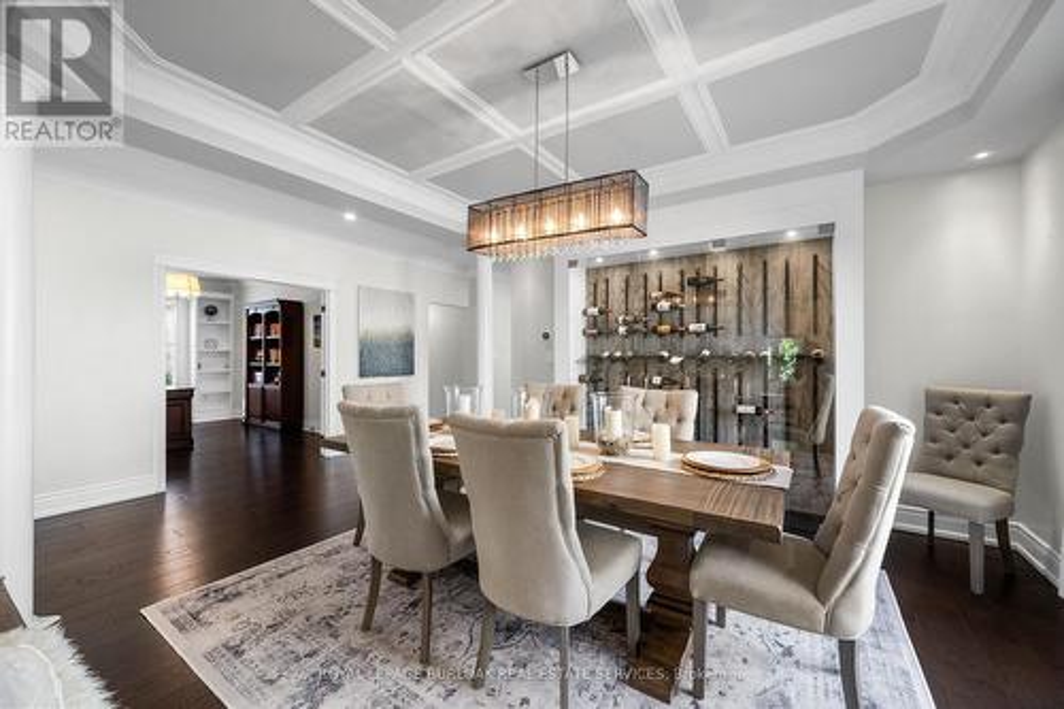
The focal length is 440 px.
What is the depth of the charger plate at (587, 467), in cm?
185.0
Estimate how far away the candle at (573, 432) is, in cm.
243.2
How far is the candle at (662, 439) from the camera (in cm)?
212.3
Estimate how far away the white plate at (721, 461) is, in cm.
198.5
